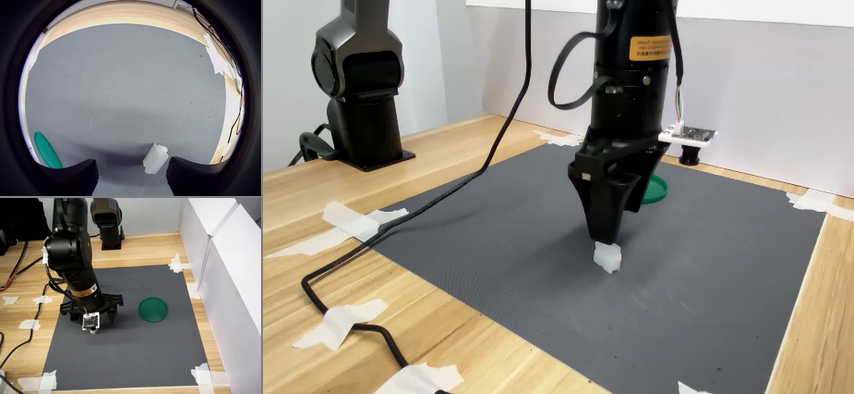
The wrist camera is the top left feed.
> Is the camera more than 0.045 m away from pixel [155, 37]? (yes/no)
Yes.
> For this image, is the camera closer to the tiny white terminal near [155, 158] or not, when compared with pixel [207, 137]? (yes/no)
Yes.
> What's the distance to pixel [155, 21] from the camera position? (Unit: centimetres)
10.8 cm.
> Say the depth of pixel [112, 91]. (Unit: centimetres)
10.5 cm.
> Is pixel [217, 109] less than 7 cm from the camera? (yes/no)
No.
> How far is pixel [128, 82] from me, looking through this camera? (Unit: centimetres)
10.5 cm.
